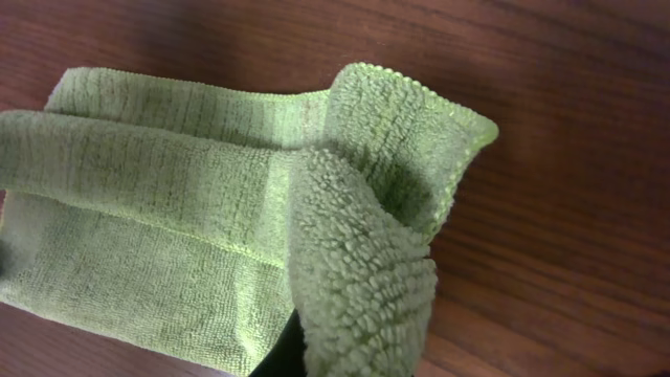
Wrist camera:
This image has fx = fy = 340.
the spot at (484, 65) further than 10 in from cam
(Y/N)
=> N
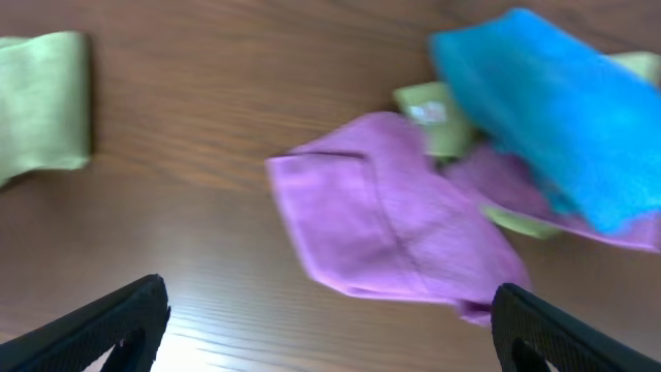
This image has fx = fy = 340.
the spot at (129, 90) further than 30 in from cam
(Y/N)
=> N
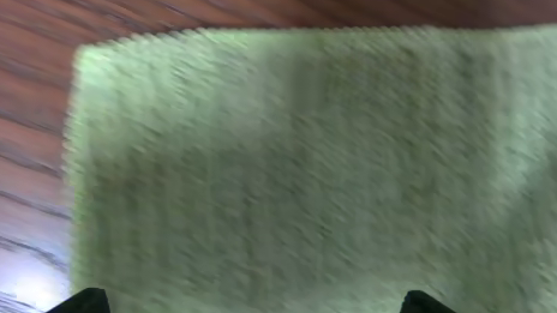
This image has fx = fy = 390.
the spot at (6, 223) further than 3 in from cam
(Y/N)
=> Y
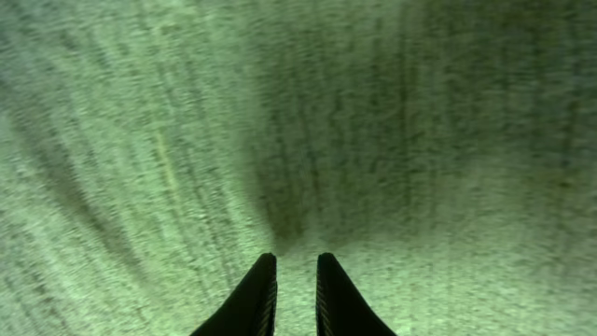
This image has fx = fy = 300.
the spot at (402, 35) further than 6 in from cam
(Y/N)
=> N
